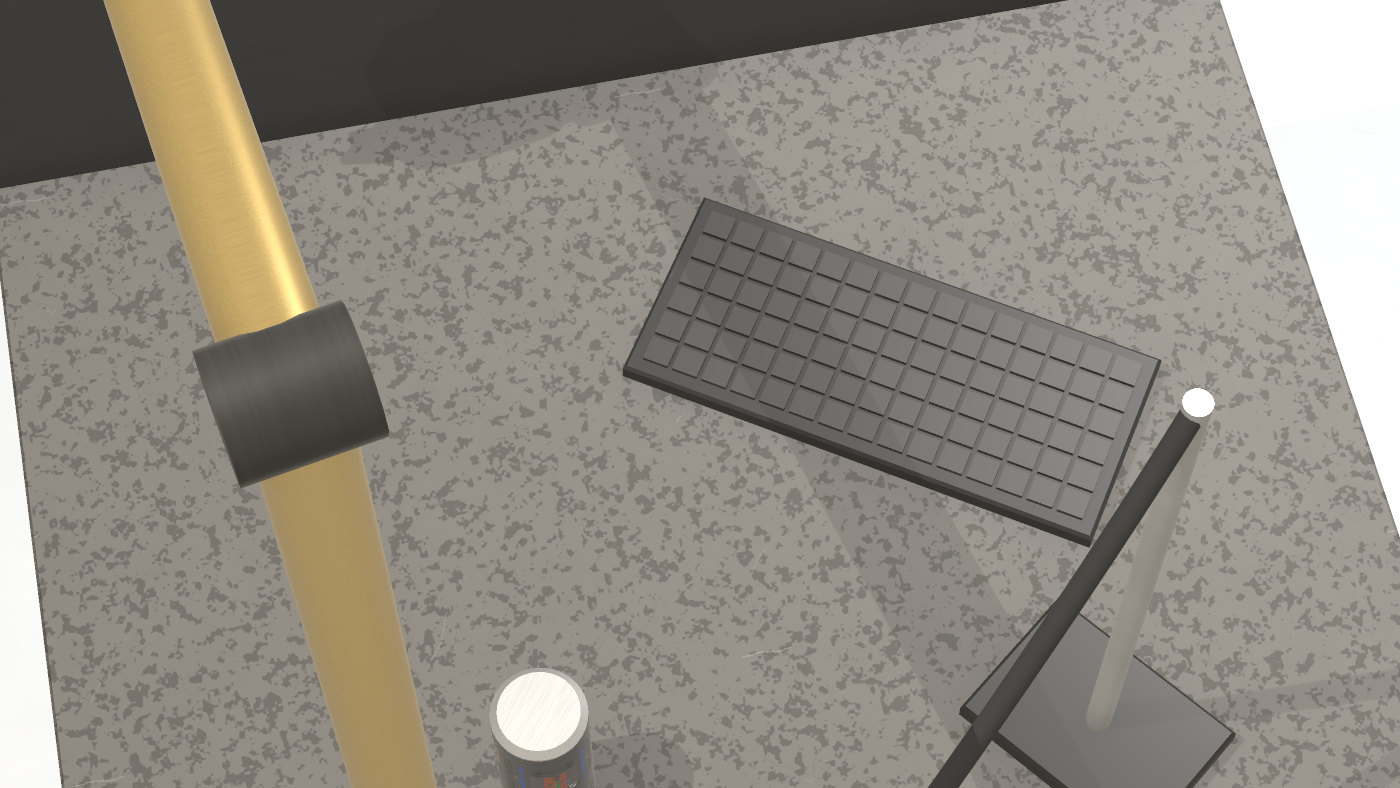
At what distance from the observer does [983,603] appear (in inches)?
72.58

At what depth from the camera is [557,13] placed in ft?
6.316

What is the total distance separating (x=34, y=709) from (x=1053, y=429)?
3.931ft

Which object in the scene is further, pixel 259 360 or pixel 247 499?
pixel 247 499

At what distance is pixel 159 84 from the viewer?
1.209 metres

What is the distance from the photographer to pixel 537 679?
66.13 inches

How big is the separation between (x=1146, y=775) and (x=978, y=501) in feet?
0.640

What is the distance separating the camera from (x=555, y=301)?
76.16 inches

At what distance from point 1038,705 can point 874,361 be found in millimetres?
240

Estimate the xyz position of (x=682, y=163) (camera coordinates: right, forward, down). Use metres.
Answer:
(-0.011, 1.979, -0.146)

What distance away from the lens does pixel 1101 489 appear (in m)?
1.861

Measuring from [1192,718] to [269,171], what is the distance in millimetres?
796

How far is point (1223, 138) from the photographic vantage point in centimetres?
198.6

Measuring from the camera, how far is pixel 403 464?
6.184 ft

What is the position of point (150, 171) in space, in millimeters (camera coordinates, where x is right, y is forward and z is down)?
(-347, 1977, -141)

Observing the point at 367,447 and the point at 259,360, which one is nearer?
the point at 259,360
